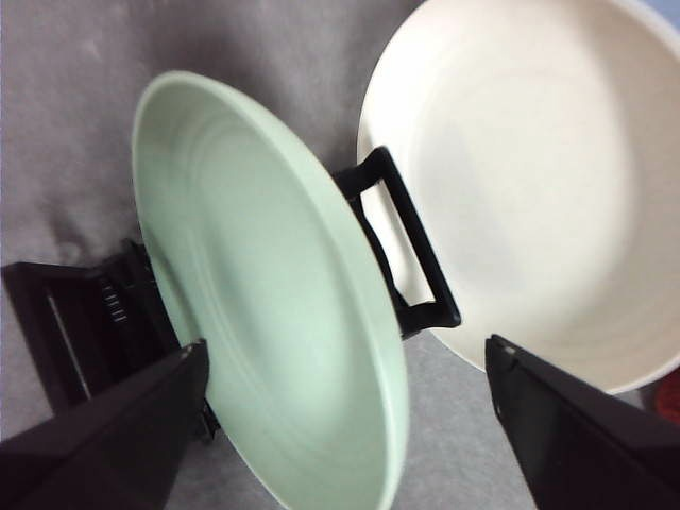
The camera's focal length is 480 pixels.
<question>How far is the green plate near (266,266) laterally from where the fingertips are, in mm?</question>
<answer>left by 36 mm</answer>
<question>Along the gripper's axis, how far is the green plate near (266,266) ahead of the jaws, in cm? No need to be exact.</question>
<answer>8 cm</answer>
